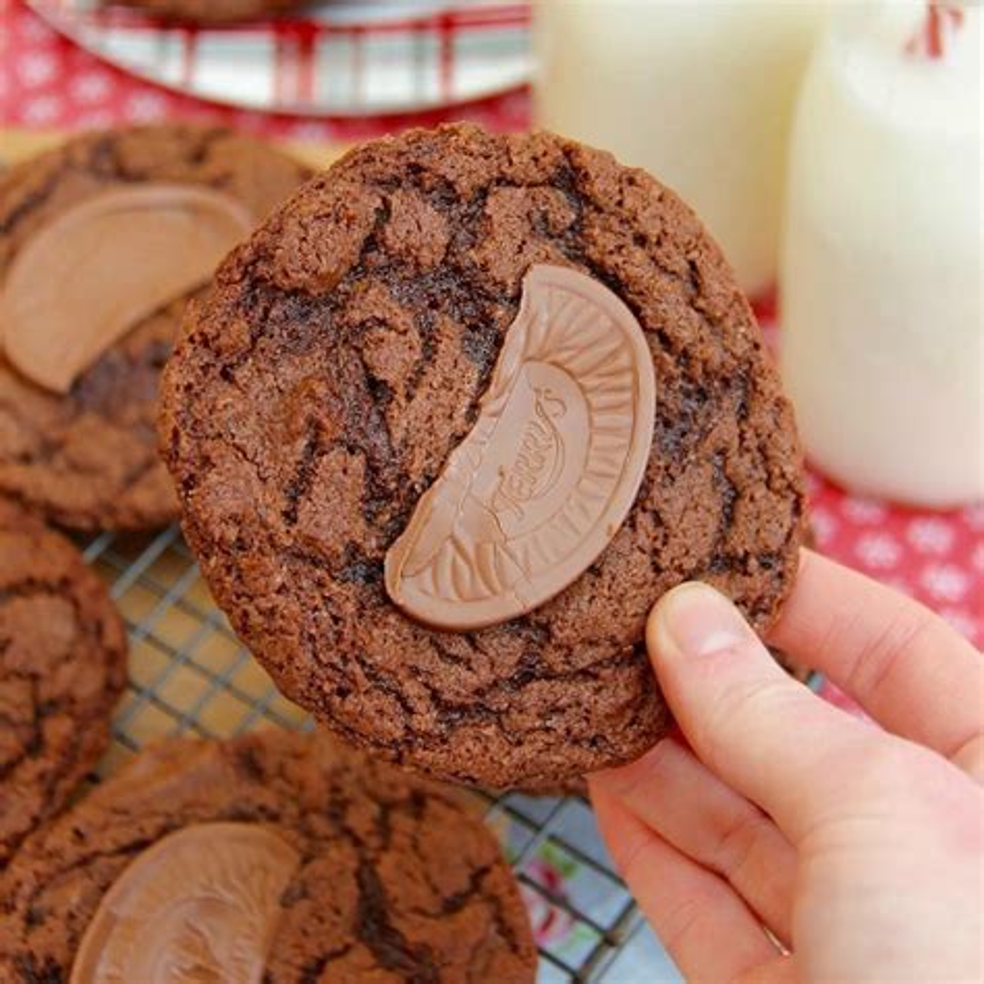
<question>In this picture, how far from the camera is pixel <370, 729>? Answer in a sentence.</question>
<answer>Its depth is about 34.3 cm.</answer>
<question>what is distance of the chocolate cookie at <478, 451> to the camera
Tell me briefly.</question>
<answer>About 34.7 cm.</answer>
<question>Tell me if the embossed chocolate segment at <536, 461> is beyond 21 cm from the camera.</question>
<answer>yes</answer>
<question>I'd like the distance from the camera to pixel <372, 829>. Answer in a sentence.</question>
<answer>That's 41.8 cm.</answer>
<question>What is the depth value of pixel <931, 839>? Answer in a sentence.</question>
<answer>It's 32.4 cm away.</answer>
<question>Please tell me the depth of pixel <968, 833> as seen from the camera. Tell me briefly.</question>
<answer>About 32.6 cm from the camera.</answer>
